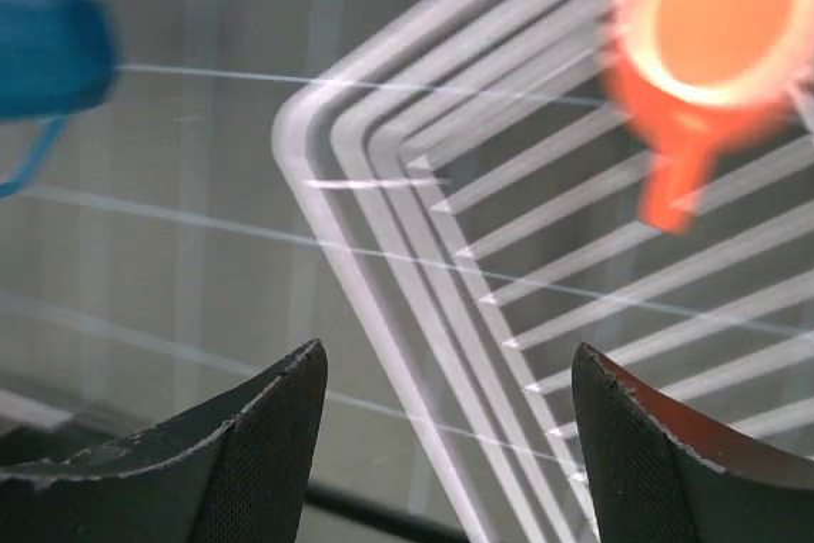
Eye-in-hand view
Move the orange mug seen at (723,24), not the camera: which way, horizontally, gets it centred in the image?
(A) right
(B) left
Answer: (B)
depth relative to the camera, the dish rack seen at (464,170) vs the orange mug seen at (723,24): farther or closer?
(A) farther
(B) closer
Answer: (A)
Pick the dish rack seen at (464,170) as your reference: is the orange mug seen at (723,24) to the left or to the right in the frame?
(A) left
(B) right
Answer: (B)
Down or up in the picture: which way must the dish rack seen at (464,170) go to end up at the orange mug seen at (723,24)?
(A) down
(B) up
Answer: (B)
